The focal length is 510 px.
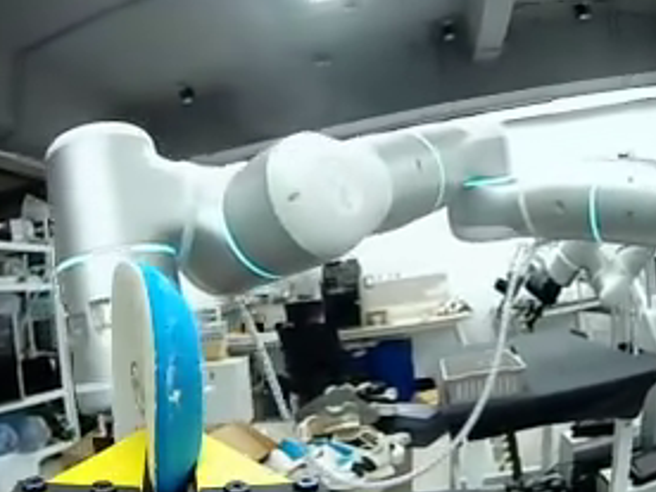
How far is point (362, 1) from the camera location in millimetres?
3844

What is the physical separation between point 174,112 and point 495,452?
444.5cm

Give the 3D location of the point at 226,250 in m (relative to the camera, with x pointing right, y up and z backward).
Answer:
(-0.083, -0.004, -0.406)

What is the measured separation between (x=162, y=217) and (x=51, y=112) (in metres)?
4.460

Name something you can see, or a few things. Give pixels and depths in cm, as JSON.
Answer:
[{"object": "insole", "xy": [169, 383], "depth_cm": 9.6}]

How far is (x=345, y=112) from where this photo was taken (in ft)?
15.620

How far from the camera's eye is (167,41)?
3.868 meters

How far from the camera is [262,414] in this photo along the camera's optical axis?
455.8cm

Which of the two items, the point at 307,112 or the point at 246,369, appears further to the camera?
the point at 307,112

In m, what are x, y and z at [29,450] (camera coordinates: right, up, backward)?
(-1.996, -1.472, -2.847)

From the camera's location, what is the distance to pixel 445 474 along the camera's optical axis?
94.08 inches

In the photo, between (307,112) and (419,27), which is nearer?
(419,27)

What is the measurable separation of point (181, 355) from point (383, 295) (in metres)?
4.904

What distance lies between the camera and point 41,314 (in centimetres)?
355.5

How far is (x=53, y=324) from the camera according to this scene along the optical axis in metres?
3.499

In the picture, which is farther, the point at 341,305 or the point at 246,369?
the point at 341,305

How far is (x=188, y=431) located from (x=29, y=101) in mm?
4594

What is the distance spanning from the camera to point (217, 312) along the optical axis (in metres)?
5.160
